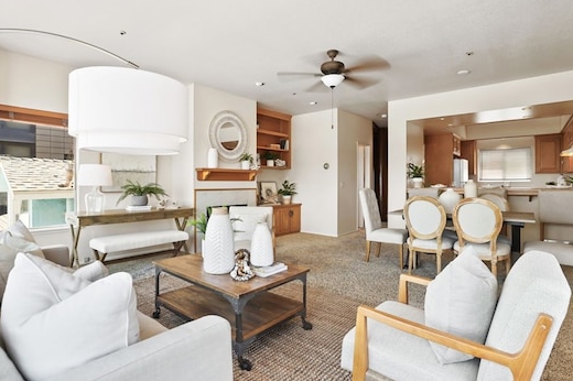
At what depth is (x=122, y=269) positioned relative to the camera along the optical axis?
3.92 meters

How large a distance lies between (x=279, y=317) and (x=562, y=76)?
193 inches

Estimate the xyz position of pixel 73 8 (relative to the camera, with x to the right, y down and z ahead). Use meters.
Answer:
(-1.84, -1.57, 2.58)

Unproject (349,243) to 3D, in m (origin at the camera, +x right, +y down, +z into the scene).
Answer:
(1.13, 0.95, 5.57)

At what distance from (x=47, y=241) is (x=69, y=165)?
1019 mm

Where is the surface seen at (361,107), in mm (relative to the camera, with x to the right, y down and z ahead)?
(1514, -1679, 6231)

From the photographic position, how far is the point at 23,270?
100 cm

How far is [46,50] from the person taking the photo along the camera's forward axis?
3.46 m

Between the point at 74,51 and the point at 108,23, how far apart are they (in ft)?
3.32

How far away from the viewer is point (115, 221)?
12.3 ft

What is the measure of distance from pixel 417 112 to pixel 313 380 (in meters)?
4.87

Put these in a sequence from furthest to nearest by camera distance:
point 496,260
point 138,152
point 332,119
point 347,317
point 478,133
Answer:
point 478,133 > point 332,119 > point 496,260 > point 347,317 > point 138,152

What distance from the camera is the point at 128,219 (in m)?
3.86

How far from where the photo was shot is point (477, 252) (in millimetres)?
3181

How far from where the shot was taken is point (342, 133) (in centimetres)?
645

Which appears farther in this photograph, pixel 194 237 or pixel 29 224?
pixel 194 237

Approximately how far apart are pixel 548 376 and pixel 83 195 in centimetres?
493

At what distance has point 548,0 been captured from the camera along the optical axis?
2.54 meters

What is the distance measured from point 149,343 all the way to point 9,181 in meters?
4.05

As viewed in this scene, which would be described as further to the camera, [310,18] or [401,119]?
[401,119]

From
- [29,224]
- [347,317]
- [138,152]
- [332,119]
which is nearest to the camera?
[138,152]

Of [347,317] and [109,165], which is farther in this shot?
[109,165]

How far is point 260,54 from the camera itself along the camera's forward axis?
3.62 m
